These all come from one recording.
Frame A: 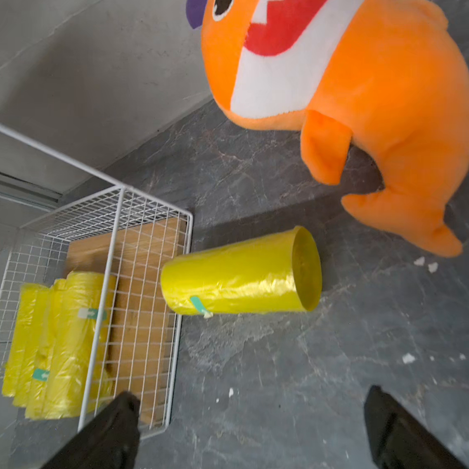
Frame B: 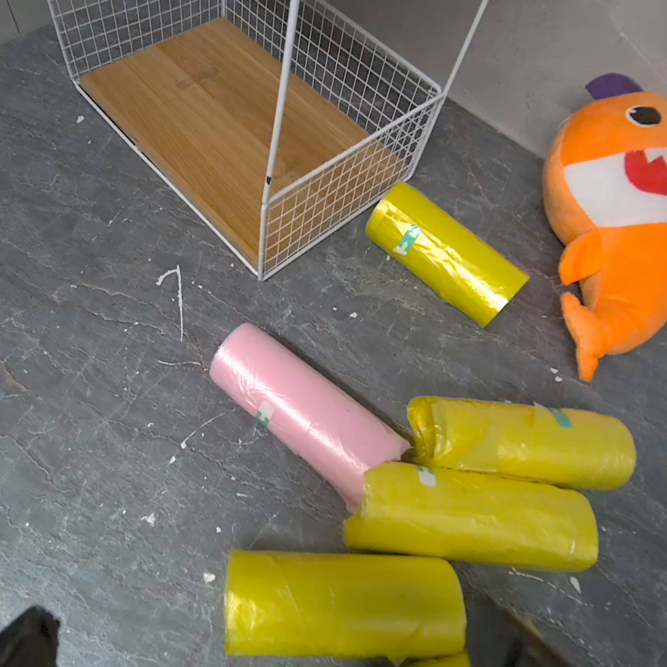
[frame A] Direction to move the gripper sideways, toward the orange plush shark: right.
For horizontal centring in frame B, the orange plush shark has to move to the left.
